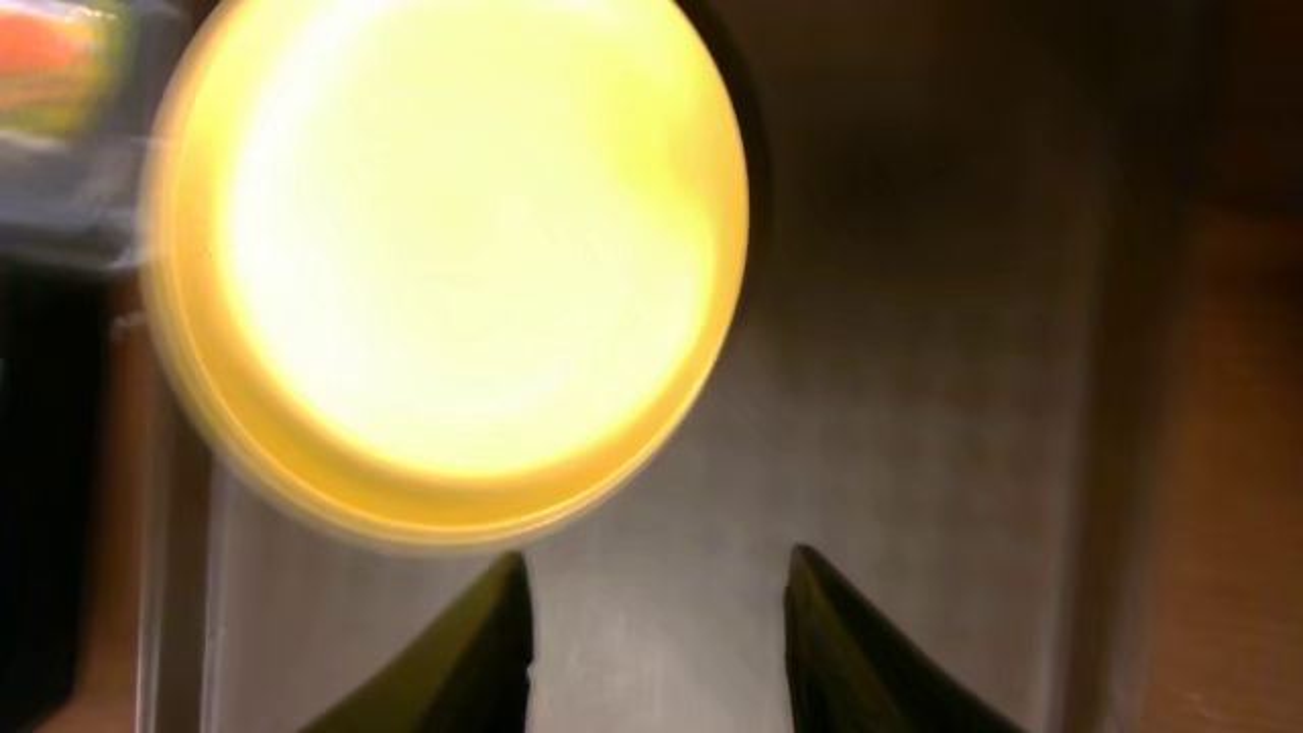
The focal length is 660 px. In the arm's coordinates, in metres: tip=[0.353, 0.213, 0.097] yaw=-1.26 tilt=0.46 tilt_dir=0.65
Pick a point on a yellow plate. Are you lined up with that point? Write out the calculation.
Yellow plate: pixel (444, 222)
Spot straight below the gripper: (703, 482)
Offset right in the picture ≈ -0.080 m
Offset up in the picture ≈ 0.078 m
Picture right, in the arm's axes = (cos(yaw), sin(yaw)) = (cos(-1.26), sin(-1.26)) = (0.306, -0.952)
Picture up, in the arm's axes = (-sin(yaw), cos(yaw)) = (0.952, 0.306)
Move = offset right × picture right + offset up × picture up = -0.080 × (0.306, -0.952) + 0.078 × (0.952, 0.306) = (0.050, 0.100) m
Target = tip + move = (0.353, 0.213) + (0.050, 0.100) = (0.403, 0.313) m
Length of the move = √(0.050² + 0.100²) = 0.112 m
Lined up (within 0.02 m)? 0.112 ≥ 0.02, so no
